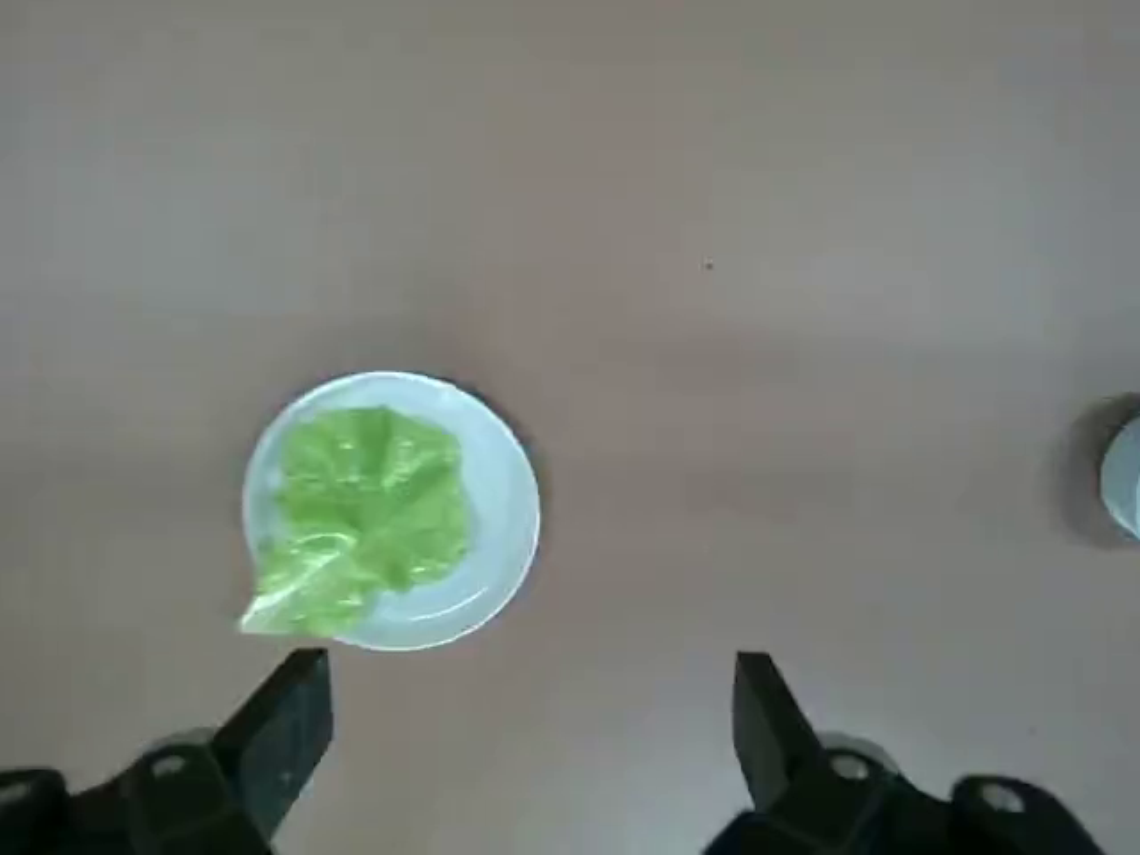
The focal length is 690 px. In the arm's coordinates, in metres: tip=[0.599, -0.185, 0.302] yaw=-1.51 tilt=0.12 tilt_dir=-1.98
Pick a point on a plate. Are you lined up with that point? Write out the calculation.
Plate: pixel (503, 506)
Where the gripper would land: (518, 431)
Offset right in the image ≈ -0.011 m
Offset up in the image ≈ -0.049 m
Image right, in the arm's axes = (cos(yaw), sin(yaw)) = (cos(-1.51), sin(-1.51)) = (0.061, -0.998)
Image up, in the arm's axes = (-sin(yaw), cos(yaw)) = (0.998, 0.061)
Move = offset right × image right + offset up × image up = -0.011 × (0.061, -0.998) + (-0.049) × (0.998, 0.061) = (-0.050, 0.008) m
Goal = tip + move = (0.599, -0.185) + (-0.050, 0.008) = (0.549, -0.177) m
Distance to move = √((-0.050)² + 0.008²) = 0.051 m
Lined up (within 0.02 m)? 0.051 ≥ 0.02, so no
